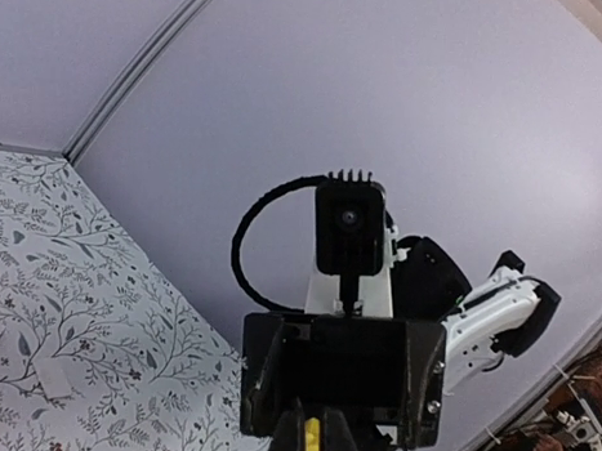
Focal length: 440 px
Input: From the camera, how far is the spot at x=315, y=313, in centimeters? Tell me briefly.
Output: Estimated at 23.2 cm.
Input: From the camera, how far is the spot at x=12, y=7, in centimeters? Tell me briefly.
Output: Estimated at 48.1 cm.
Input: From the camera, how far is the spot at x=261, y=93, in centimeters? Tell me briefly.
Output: Estimated at 80.3 cm.
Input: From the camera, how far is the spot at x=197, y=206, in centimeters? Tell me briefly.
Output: Estimated at 82.9 cm.
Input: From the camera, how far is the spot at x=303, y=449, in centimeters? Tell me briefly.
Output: Estimated at 8.0 cm.
